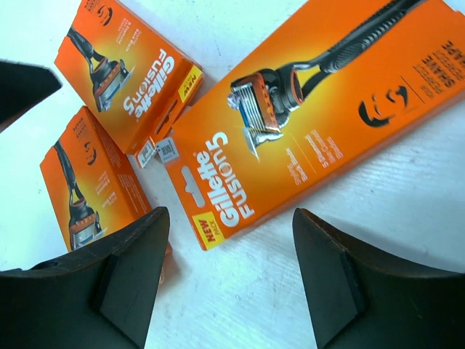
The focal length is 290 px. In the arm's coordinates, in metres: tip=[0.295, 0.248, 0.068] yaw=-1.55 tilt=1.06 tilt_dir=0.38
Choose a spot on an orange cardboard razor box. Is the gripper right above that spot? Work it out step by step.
Orange cardboard razor box: pixel (339, 83)
Spot straight below the gripper: (259, 207)
Error right in the picture: about 0.052 m
Error up in the picture: about 0.072 m
Picture right, in the arm's axes = (cos(yaw), sin(yaw)) = (cos(-1.55), sin(-1.55)) = (0.021, -1.000)
Picture up, in the arm's axes = (-sin(yaw), cos(yaw)) = (1.000, 0.021)
Move = error right * picture right + error up * picture up = 0.052 * (0.021, -1.000) + 0.072 * (1.000, 0.021) = (0.073, -0.050) m
Target = tip + move = (0.295, 0.248) + (0.073, -0.050) = (0.368, 0.198) m
Length of the move = sqrt(0.073^2 + (-0.050)^2) = 0.088 m
Lined up (within 0.02 m)? 0.088 >= 0.02, so no
